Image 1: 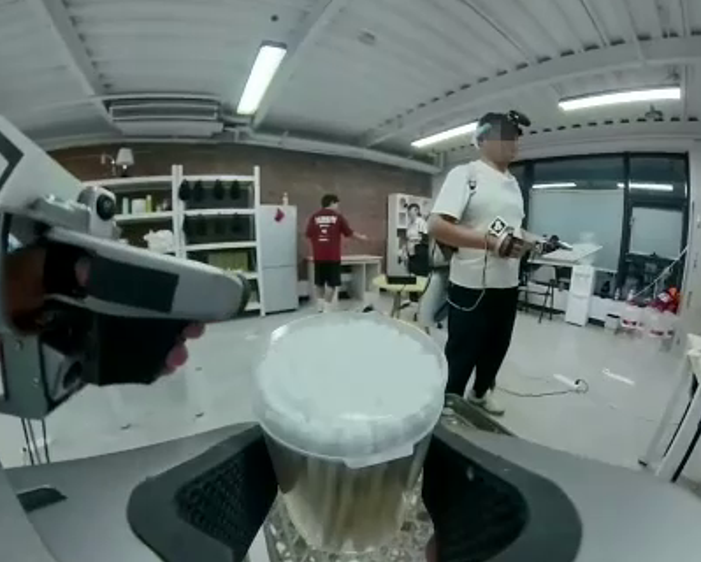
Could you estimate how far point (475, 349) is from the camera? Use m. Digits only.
1.20
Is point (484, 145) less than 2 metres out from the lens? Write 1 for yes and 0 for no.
1
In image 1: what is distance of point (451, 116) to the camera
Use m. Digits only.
3.37
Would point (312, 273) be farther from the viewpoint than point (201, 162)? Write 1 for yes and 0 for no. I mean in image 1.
1
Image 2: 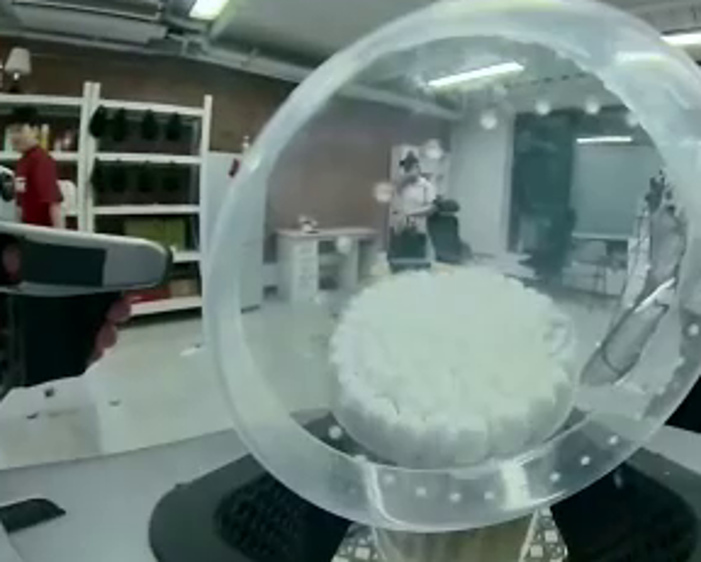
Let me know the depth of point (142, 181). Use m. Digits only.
2.97
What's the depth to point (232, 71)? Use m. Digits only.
3.59
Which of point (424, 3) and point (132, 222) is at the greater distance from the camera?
point (132, 222)
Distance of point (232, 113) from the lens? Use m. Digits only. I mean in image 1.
3.07
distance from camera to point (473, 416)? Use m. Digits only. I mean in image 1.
0.60
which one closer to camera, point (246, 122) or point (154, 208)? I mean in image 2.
point (154, 208)
